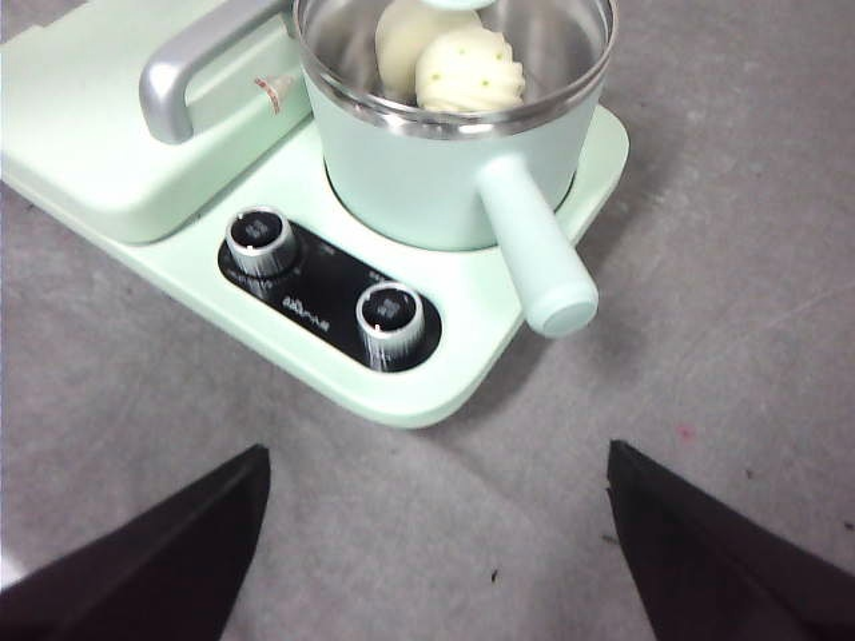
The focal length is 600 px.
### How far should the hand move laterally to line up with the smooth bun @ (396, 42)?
2.3 cm left

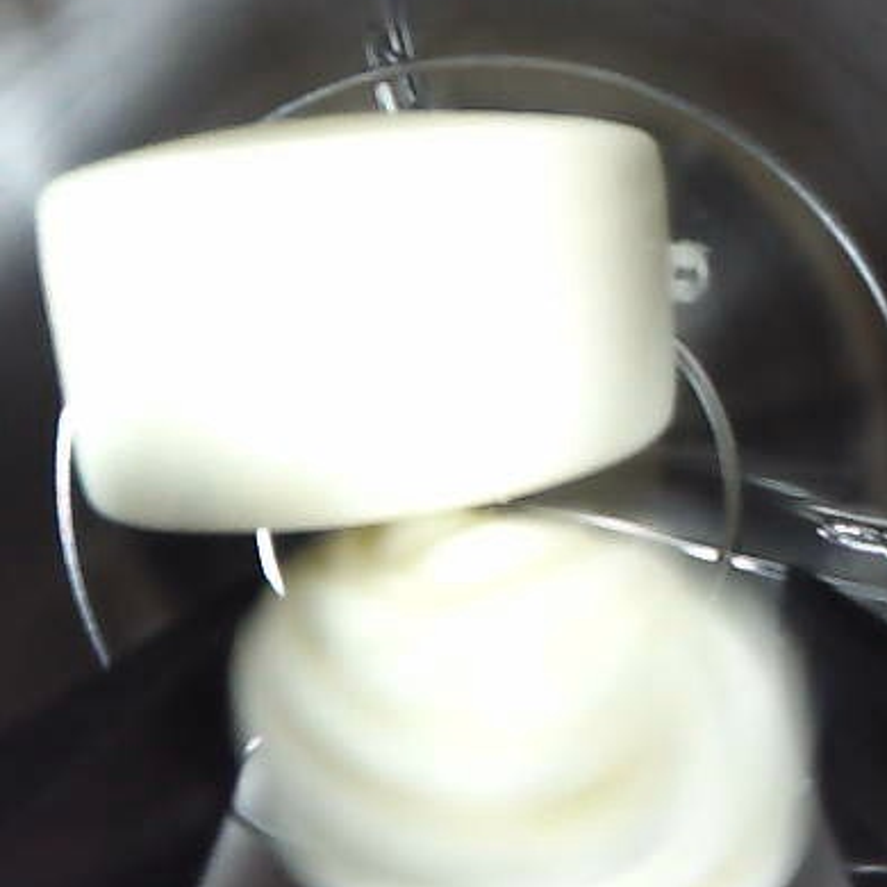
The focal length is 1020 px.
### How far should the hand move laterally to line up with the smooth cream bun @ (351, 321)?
1.5 cm left

